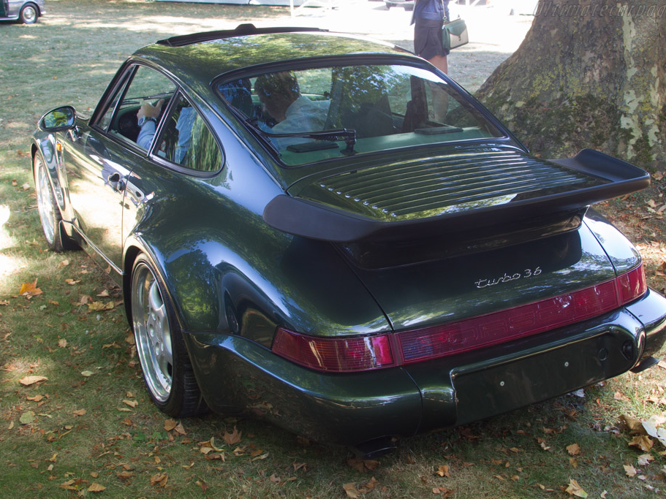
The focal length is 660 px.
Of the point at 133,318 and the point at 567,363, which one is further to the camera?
the point at 133,318

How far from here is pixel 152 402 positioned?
340 cm

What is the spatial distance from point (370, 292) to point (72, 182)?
2771 mm

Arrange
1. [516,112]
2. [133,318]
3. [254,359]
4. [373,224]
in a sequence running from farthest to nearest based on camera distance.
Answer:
1. [516,112]
2. [133,318]
3. [254,359]
4. [373,224]

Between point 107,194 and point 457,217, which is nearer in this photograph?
point 457,217

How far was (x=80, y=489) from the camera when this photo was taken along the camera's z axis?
2.78m

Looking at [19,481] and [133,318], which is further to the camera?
[133,318]

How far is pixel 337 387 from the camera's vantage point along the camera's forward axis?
2.35 m

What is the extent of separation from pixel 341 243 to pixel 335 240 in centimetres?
7

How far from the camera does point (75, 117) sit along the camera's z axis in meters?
4.63

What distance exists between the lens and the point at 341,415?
2.33 meters

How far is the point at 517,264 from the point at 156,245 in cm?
161

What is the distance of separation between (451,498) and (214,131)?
1.91 metres

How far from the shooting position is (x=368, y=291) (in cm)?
240

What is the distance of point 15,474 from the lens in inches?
113

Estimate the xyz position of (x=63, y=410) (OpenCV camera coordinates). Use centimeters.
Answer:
(-134, 80, 334)

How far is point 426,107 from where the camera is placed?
3.56m

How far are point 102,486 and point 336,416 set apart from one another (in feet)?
3.79

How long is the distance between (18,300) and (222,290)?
2496mm

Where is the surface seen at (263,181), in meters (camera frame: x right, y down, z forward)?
(-0.29, -0.29, 2.83)

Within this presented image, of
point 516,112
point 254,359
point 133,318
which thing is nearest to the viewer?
point 254,359

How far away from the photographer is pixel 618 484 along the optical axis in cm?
269

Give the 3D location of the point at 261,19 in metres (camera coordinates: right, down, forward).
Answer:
(-2.28, -7.32, 21.18)
